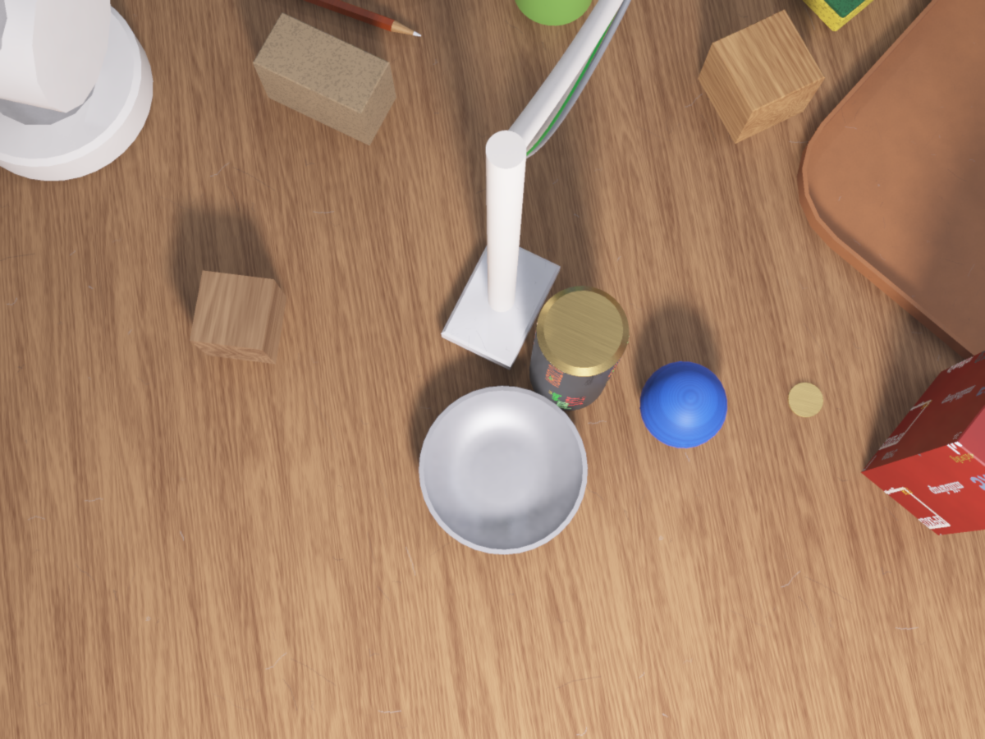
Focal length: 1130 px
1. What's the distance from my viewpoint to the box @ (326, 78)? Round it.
Somewhere near 75 centimeters.
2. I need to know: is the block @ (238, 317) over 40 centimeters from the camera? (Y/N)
Y
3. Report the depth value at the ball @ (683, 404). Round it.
Around 71 centimeters.
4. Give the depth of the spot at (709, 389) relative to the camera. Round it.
71 centimeters, roughly.
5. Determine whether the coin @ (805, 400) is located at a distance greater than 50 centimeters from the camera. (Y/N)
Y
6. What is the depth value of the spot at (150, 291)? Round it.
About 78 centimeters.
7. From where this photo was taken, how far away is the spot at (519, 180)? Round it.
That's 53 centimeters.
